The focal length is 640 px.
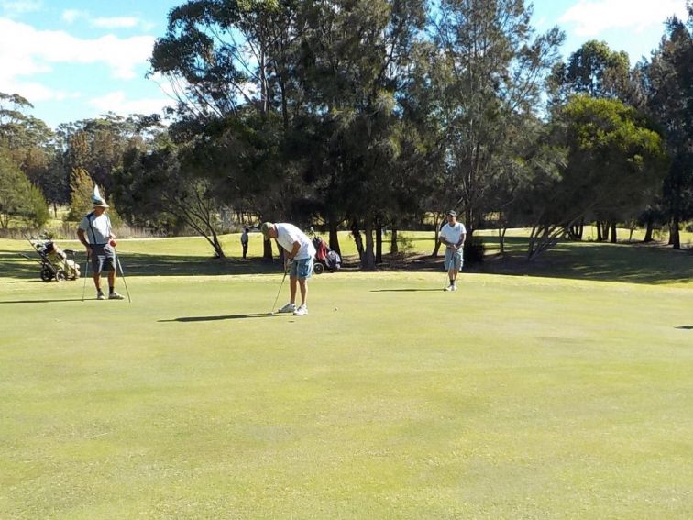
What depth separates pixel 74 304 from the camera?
1263 centimetres

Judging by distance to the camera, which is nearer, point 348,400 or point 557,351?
point 348,400

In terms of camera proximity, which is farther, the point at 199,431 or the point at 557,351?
the point at 557,351

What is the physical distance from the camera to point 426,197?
119 ft

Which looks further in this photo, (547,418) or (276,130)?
(276,130)

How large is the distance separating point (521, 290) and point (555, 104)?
984 inches

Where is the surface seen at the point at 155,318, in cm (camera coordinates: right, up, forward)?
(-329, -101, 1095)

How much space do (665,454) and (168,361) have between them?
17.6 ft

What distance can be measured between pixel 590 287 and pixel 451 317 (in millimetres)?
8532

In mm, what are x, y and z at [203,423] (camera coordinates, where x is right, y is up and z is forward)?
(-1216, -1392, 5422)

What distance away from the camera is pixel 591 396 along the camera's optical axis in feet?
20.8

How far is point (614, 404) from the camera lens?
240 inches

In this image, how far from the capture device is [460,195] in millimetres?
38125

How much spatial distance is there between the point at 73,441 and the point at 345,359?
3.59 meters

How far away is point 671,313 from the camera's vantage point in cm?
1335

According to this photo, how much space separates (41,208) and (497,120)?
53283mm

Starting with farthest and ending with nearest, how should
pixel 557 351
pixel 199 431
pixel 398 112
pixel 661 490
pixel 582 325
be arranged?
pixel 398 112, pixel 582 325, pixel 557 351, pixel 199 431, pixel 661 490

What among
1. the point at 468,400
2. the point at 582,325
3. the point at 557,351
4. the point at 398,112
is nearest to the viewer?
the point at 468,400

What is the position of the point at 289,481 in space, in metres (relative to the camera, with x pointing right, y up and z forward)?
(-0.39, -1.49, 4.28)

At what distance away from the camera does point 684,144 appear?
46.2 metres

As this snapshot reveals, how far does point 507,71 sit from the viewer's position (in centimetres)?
3675

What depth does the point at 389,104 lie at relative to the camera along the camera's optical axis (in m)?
32.2

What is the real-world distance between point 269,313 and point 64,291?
655 cm
